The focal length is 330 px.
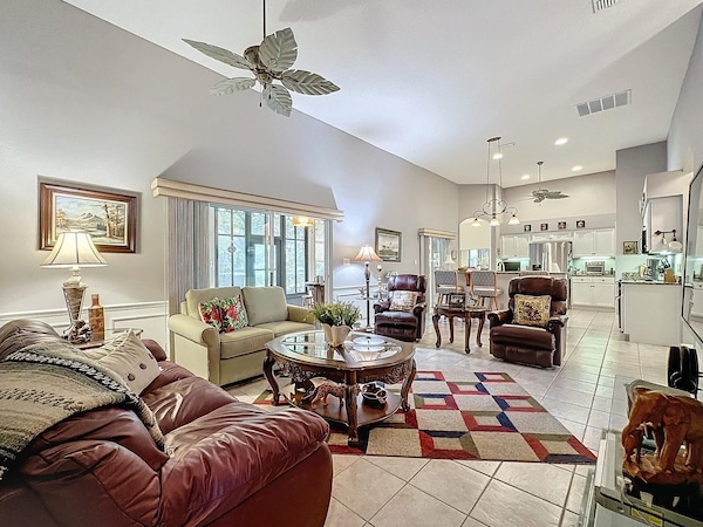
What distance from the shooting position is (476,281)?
6.36m

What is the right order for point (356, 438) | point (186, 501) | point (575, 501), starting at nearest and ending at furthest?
1. point (186, 501)
2. point (575, 501)
3. point (356, 438)

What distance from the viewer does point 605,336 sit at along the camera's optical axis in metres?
5.33

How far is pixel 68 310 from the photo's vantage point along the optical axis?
2.84 m

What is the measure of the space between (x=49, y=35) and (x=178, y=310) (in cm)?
271

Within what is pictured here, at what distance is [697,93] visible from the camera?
3.43 meters

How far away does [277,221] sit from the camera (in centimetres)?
499

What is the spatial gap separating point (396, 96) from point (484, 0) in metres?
1.72

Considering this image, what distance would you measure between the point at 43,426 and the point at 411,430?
2.20 meters

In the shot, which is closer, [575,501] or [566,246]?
[575,501]

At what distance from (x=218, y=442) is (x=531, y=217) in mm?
10115

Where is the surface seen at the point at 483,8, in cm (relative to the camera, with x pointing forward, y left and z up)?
(288, -117, 225)

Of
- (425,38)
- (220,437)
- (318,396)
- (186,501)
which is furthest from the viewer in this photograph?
(425,38)

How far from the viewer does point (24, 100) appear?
9.24 ft

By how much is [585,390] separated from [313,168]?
14.8 ft

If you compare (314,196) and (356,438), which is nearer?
(356,438)

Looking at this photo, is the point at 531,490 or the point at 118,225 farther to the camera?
the point at 118,225

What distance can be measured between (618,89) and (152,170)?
585cm

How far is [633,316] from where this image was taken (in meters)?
4.91

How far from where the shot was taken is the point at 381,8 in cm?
292

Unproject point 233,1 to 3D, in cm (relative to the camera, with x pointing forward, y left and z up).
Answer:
(288, 101, 226)

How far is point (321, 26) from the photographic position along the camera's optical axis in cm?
314

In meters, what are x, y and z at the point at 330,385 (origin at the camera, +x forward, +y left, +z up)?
(2.85, 0.17, -1.07)
